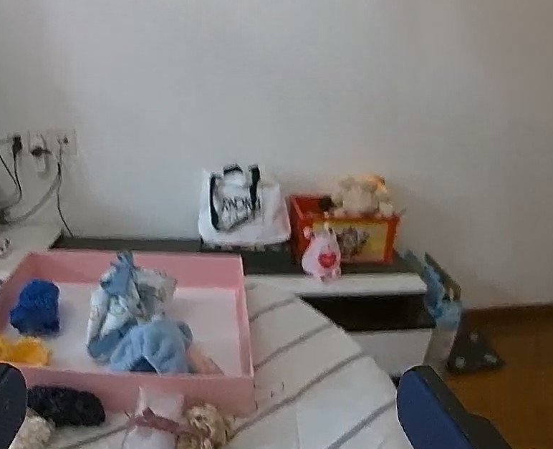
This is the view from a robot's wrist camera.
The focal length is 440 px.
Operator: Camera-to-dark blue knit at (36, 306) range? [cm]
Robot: 43.5 centimeters
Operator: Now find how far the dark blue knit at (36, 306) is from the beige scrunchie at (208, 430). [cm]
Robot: 25.1 centimeters
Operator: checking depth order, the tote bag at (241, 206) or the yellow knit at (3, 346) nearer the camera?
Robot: The yellow knit
